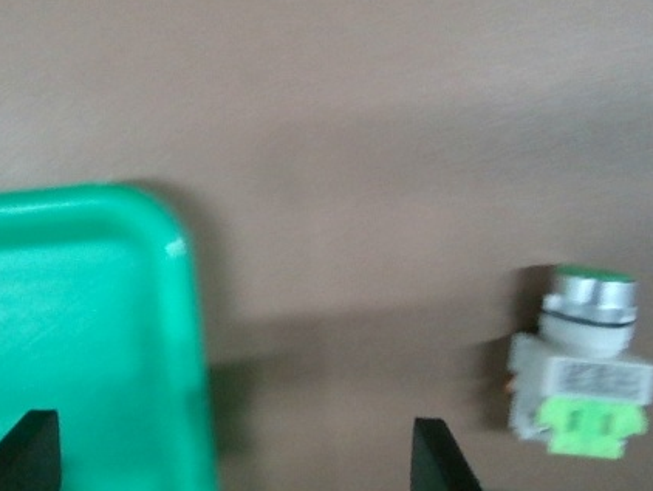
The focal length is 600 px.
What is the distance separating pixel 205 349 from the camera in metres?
0.23

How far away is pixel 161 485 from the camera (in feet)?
0.75

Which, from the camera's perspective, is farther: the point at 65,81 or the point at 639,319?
the point at 639,319

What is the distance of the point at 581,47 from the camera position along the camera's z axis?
222mm

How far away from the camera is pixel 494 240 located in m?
0.23

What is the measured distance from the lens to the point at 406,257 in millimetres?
227

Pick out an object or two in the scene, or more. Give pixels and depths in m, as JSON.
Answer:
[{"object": "green button", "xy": [587, 374], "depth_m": 0.210}]

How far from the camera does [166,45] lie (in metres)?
0.21

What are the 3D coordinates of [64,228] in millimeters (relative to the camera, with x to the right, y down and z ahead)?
(-90, -6, 199)

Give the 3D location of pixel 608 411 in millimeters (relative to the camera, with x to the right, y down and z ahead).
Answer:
(95, 56, 212)

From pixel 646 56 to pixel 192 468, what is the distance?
0.22m

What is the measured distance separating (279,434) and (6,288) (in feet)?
0.38

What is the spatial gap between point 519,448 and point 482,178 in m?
0.11

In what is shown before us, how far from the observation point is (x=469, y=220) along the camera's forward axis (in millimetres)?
227

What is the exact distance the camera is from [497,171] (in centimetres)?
22.5

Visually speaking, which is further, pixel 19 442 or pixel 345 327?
pixel 345 327

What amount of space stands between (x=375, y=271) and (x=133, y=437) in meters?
0.11
